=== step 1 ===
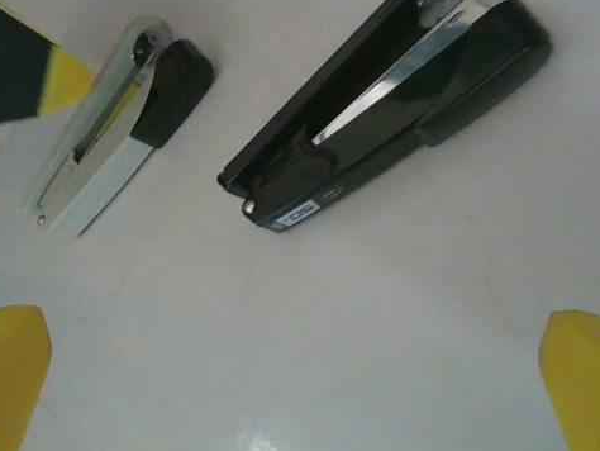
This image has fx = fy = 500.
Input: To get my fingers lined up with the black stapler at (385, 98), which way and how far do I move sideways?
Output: right 3.9 cm
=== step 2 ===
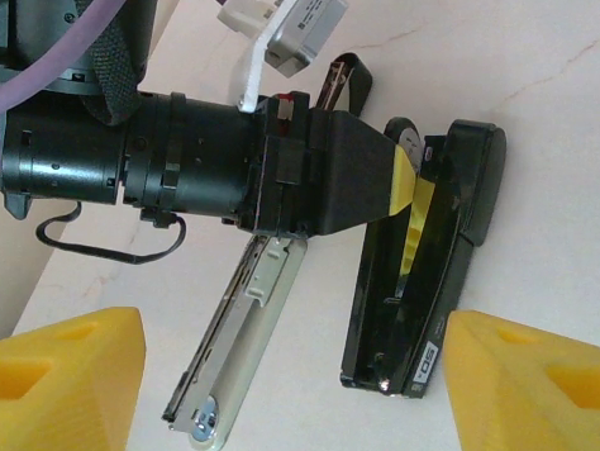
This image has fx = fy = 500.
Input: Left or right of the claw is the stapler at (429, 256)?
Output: right
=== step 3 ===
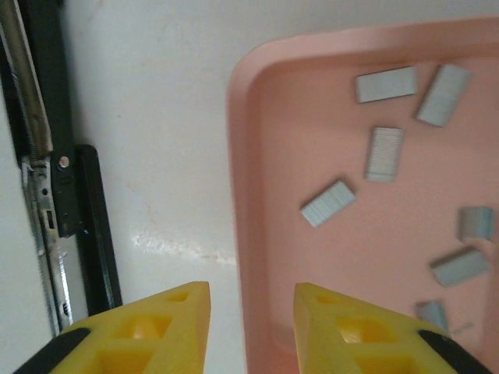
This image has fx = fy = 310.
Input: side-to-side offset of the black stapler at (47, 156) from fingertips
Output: left 10.5 cm
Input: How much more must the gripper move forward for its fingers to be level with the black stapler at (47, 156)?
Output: around 7.6 cm
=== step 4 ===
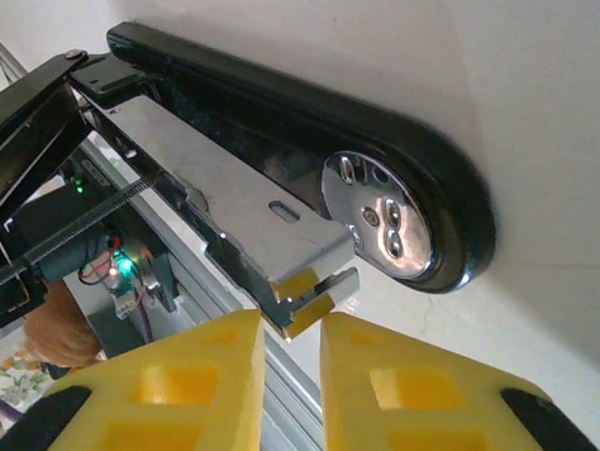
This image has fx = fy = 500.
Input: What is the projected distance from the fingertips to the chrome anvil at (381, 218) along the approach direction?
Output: around 0.9 cm
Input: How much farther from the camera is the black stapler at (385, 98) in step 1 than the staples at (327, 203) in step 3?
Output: 5.0 cm
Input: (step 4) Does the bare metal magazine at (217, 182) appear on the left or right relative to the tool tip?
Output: left
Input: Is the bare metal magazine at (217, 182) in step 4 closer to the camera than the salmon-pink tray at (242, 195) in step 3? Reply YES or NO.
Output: YES
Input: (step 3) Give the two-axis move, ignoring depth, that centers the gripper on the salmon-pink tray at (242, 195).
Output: left 0.4 cm, up 1.1 cm
